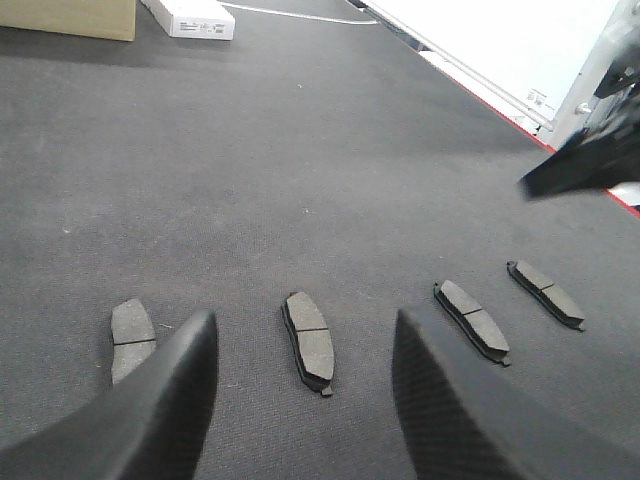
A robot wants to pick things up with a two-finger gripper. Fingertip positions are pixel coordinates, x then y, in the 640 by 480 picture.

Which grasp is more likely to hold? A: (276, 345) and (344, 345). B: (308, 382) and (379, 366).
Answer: A

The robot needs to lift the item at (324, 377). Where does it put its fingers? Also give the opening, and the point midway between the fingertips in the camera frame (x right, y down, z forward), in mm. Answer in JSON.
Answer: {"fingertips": [[281, 340], [336, 337]], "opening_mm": 55, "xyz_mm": [2, 113, 465]}

